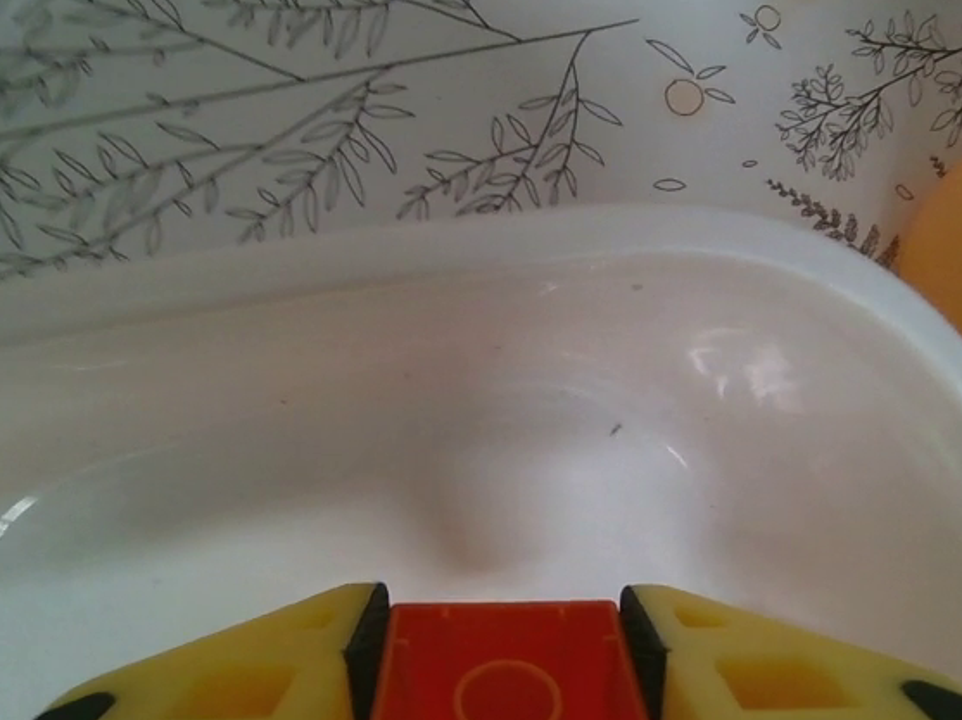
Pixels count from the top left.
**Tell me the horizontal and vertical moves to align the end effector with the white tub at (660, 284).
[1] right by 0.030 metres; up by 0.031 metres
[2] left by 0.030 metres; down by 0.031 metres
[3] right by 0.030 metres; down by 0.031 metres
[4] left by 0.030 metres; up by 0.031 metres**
1

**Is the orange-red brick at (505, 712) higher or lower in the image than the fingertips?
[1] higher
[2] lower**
2

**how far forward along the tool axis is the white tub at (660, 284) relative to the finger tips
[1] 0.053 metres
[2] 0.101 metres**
1

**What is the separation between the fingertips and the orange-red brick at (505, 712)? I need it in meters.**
0.015 metres

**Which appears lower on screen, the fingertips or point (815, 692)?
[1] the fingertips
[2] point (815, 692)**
2

